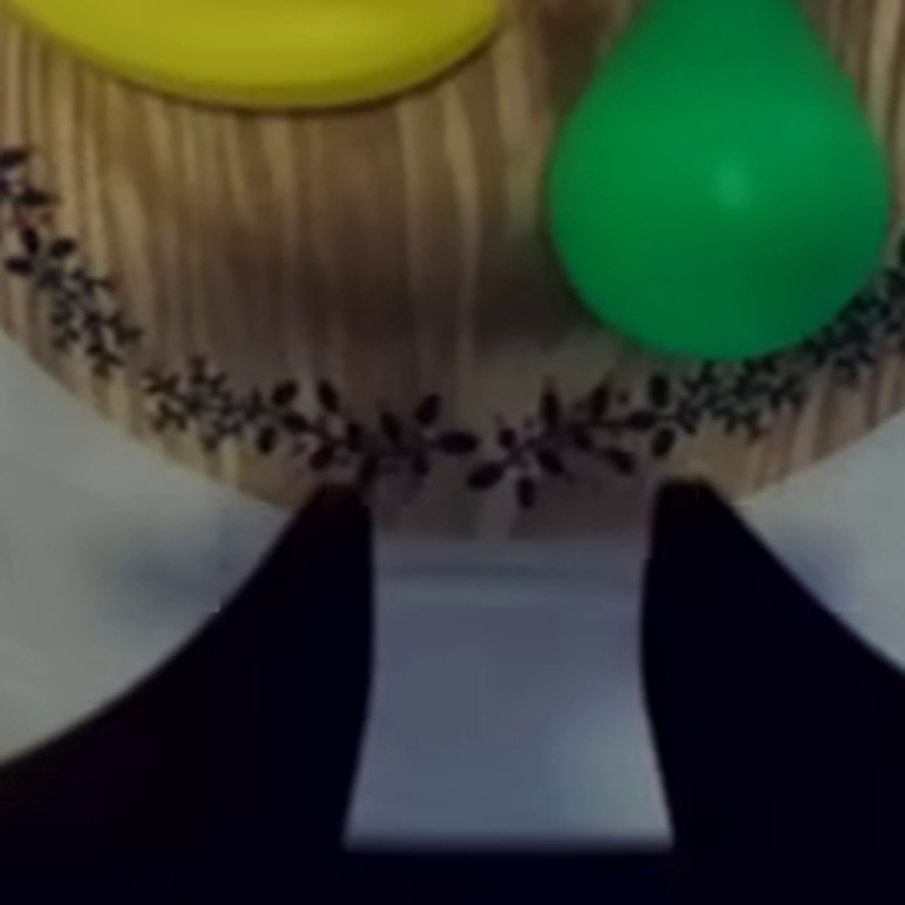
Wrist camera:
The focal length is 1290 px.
Should a rope on the pear be pulled rightwards to centre it in the frame?
Answer: no
To hold on to the pear for as long as possible while panning, which way should the camera go, left or right?
Answer: right
